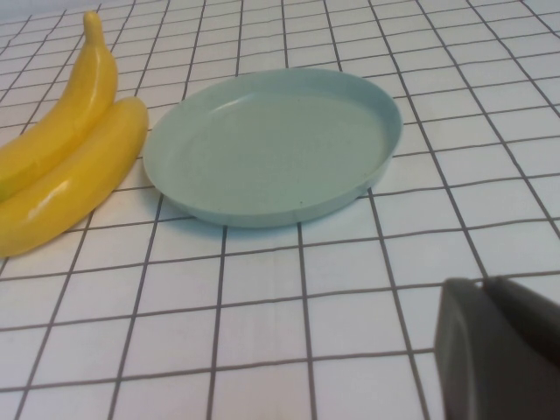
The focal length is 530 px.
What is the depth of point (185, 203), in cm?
34.2
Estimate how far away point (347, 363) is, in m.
0.257
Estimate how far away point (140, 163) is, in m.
0.412
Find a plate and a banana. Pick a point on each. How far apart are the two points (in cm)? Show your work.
Plate: pixel (276, 148), depth: about 40.0 cm
Banana: pixel (59, 200), depth: about 34.2 cm
Offset in the image plane: about 14.5 cm
Depth offset = 40.0 - 34.2 = 5.8 cm
Distance = sqrt(offset in the image plane^2 + depth offset^2) = sqrt(14.5^2 + 5.8^2) = 15.6 cm
